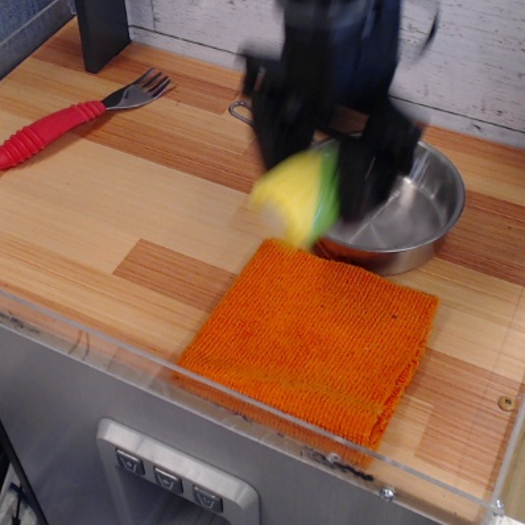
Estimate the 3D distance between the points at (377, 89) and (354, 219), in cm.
6.1
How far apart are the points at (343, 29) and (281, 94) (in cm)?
6.3
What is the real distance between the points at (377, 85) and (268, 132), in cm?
5.8
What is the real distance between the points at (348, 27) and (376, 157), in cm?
5.7
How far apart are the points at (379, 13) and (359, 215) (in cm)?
9.0
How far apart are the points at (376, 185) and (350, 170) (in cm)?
3.1
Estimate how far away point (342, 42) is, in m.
0.327
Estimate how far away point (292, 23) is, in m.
0.334
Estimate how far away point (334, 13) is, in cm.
31.2
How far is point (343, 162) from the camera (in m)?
0.350
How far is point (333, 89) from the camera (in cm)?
33.8
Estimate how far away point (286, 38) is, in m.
0.342
